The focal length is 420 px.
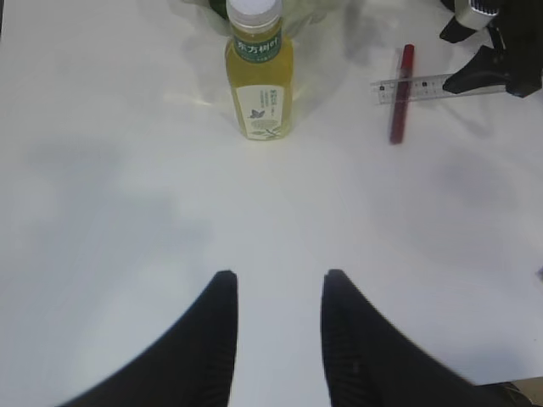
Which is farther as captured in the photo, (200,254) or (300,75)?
(300,75)

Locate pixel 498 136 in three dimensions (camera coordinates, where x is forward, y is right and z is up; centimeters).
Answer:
(48.3, 26.0, 6.1)

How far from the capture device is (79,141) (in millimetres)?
495

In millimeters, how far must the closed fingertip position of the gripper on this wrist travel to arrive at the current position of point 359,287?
339

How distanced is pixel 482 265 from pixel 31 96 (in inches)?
21.79

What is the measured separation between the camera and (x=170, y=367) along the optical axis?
72 millimetres

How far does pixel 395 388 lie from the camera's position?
6.6cm

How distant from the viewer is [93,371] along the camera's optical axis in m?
0.423

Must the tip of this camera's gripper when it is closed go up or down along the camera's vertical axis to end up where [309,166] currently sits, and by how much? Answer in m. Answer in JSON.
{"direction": "up", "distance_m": 0.058}

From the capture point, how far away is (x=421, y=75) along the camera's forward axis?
50.9cm

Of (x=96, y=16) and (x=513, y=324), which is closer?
(x=513, y=324)

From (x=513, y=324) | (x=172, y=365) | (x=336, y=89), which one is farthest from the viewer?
(x=336, y=89)

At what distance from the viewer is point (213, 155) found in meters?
0.486

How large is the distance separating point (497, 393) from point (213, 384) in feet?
1.412

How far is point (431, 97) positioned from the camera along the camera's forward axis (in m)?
0.500

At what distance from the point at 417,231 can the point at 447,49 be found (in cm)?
23.5

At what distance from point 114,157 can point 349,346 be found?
454 millimetres

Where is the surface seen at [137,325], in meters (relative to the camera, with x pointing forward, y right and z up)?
(0.435, -0.139, -0.140)

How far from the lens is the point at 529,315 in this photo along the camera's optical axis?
1.404 ft

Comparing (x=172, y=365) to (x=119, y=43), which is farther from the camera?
(x=119, y=43)

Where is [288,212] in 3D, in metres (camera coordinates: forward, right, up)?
(0.464, 0.019, -0.025)

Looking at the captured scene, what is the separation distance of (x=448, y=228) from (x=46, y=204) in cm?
44.6

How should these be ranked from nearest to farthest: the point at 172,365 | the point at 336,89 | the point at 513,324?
the point at 172,365, the point at 513,324, the point at 336,89

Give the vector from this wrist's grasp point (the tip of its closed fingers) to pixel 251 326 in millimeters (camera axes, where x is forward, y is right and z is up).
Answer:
(311, -23, -109)

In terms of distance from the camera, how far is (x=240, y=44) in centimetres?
33.4

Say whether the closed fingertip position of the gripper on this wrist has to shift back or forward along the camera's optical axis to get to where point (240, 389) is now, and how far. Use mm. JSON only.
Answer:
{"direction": "forward", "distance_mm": 295}

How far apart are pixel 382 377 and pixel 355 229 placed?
0.395 m
